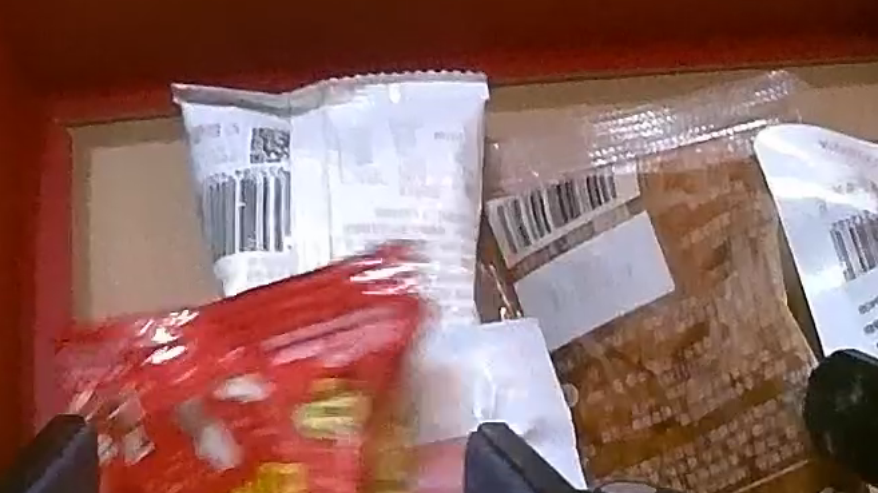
Operator: In a horizontally flipped, selfie-style version of this photo, is the barcode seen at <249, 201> on the left or right?
Robot: Right.
Operator: From the viewpoint of someone looking back toward the camera, is the barcode on their right or left?
Robot: Right.
Operator: Which side should I shove the red box seen at <63, 8> from, right or left, so it slides out of the frame across the closer side edge?
Robot: Right.
